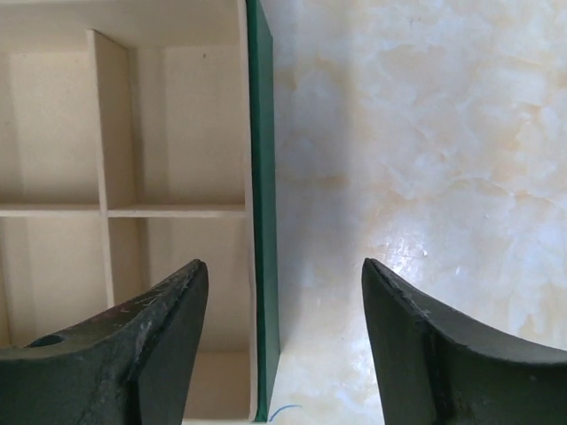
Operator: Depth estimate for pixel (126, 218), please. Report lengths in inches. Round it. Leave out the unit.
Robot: 7
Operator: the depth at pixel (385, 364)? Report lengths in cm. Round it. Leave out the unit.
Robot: 11
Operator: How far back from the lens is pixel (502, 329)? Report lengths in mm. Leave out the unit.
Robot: 202
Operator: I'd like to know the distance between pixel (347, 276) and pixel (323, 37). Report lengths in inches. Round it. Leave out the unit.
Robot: 5
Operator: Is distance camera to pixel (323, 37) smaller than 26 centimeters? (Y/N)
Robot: Y.
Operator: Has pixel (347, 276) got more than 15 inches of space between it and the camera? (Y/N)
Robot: N.
